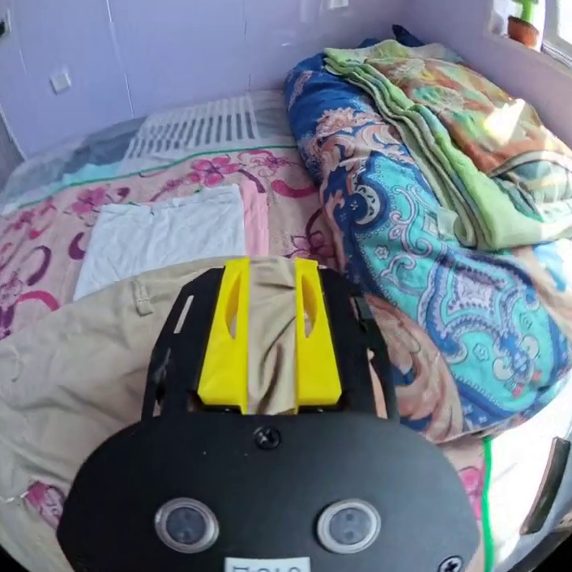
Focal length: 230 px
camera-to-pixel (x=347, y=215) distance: 25.4 cm
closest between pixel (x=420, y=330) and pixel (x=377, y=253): pixel (x=420, y=330)
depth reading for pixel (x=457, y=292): 16.9 cm
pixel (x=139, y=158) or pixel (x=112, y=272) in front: pixel (x=112, y=272)
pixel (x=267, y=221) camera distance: 32.9 cm
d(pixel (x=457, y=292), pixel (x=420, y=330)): 4.8 cm
